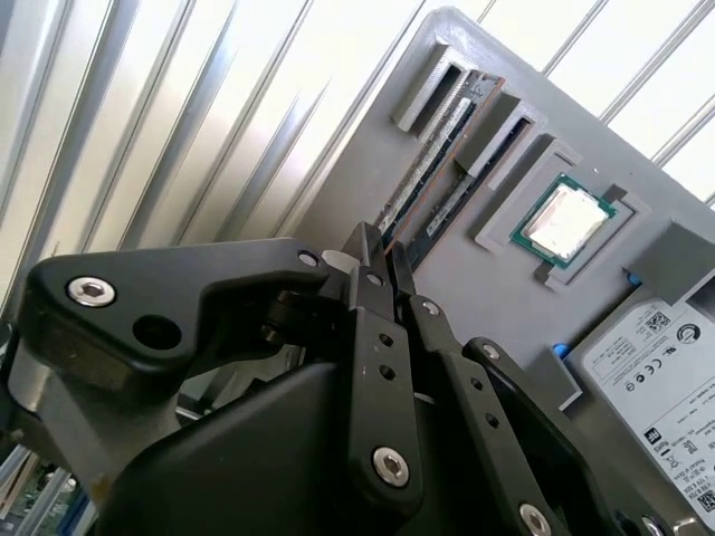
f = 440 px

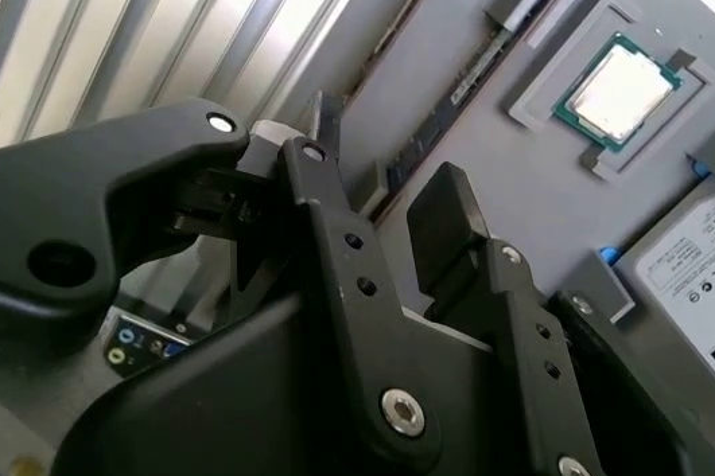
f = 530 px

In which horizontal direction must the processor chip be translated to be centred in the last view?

left

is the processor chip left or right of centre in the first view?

right

